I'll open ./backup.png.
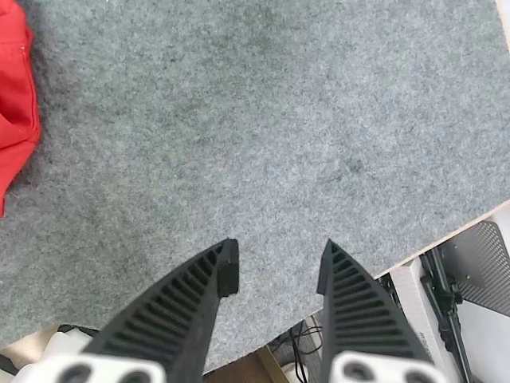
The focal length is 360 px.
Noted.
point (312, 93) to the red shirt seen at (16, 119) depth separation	6.9 centimeters
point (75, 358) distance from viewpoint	7.2 centimeters
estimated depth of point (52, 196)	24.5 centimeters
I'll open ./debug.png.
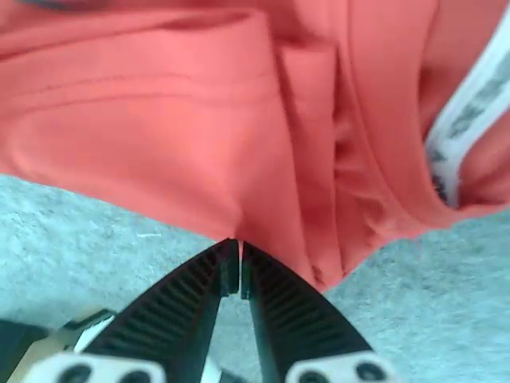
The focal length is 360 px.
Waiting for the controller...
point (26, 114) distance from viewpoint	13.7 centimeters
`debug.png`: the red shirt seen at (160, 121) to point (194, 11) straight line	4.0 centimeters
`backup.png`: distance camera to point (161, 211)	26.5 centimeters
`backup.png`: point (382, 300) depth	9.7 centimeters
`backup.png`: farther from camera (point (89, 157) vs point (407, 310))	point (407, 310)
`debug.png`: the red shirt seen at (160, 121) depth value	13.0 centimeters
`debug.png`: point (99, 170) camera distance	14.3 centimeters
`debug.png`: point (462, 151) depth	11.3 centimeters
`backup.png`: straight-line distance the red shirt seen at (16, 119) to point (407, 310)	106.7 centimeters
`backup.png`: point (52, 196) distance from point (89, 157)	3.6 centimeters
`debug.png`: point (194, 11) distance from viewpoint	10.5 centimeters
